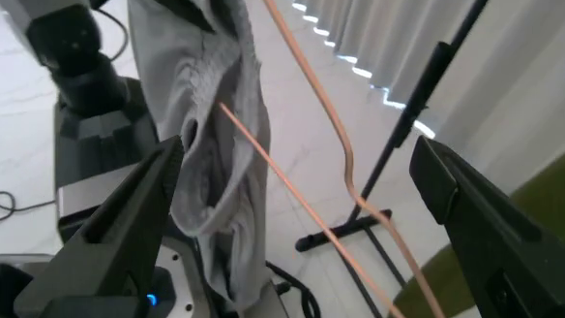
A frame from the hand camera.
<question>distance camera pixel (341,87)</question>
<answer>Roughly 1.765 metres from the viewpoint.</answer>
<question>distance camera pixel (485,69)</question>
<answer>Roughly 1.212 metres from the viewpoint.</answer>
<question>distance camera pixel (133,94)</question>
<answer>Roughly 0.514 metres from the viewpoint.</answer>
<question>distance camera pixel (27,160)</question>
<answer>Roughly 1.151 metres from the viewpoint.</answer>
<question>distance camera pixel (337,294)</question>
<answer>Roughly 1.017 metres from the viewpoint.</answer>
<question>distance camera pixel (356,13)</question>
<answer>Roughly 1.774 metres from the viewpoint.</answer>
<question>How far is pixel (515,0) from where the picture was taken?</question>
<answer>Its depth is about 1.072 metres.</answer>
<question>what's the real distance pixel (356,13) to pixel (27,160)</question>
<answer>About 1.747 metres, straight-line.</answer>
